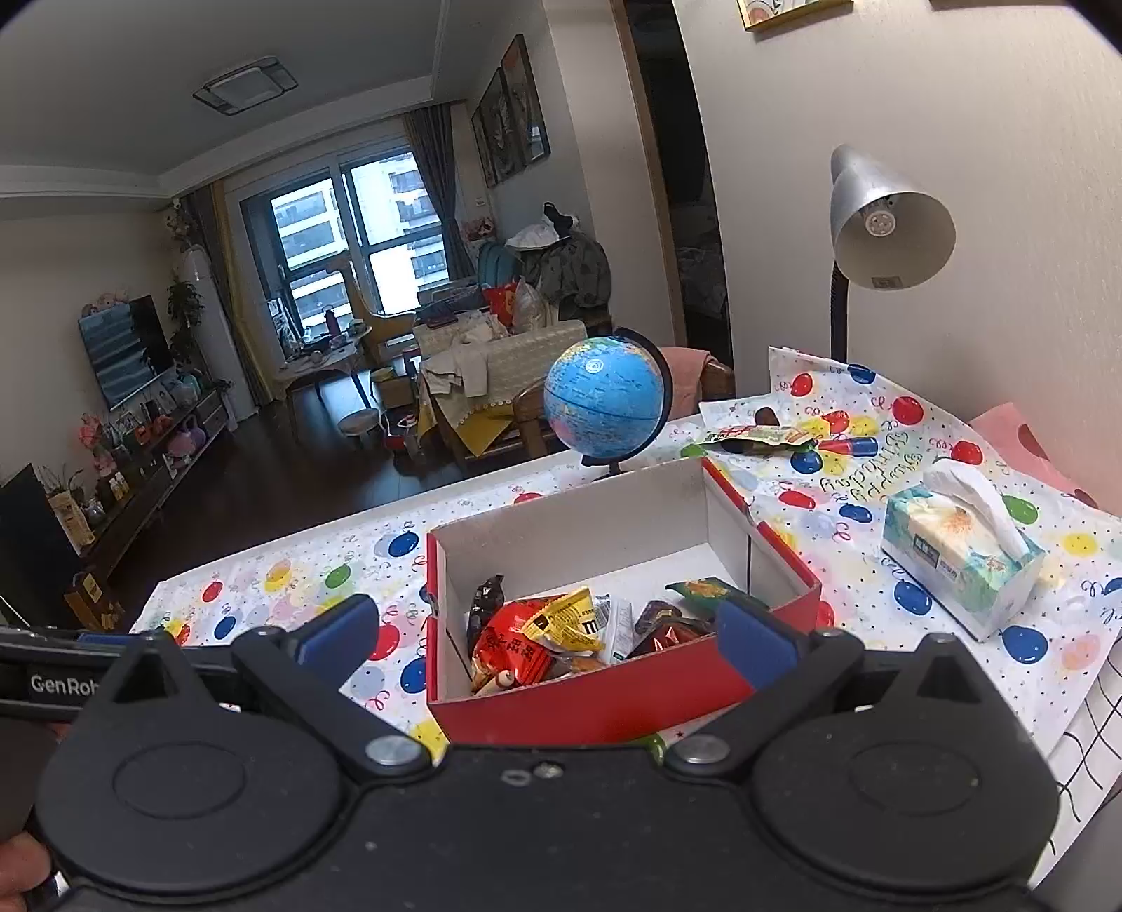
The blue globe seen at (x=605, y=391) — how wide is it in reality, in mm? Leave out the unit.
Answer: 140
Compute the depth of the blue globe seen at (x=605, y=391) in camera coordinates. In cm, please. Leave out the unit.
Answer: 54.6
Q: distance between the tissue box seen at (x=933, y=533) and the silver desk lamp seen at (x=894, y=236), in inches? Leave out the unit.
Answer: 12.2
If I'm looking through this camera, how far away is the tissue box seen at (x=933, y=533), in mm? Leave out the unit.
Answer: 381
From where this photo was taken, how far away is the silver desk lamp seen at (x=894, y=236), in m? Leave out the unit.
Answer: 0.421
